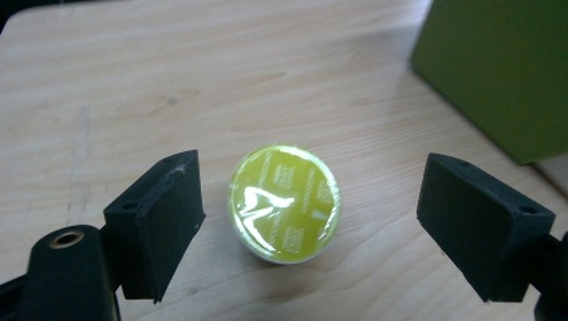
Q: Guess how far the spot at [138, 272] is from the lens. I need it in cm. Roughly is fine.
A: The spot at [138, 272] sits about 7 centimeters away.
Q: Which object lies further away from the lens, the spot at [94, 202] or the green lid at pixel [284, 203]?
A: The spot at [94, 202] is the more distant one.
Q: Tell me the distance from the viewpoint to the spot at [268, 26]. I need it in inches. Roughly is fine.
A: Depth: 12 inches.
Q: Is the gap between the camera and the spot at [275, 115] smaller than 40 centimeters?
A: Yes
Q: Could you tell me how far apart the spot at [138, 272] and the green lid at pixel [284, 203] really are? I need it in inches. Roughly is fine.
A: Roughly 3 inches.
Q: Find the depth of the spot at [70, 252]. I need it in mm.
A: Depth: 59 millimeters.
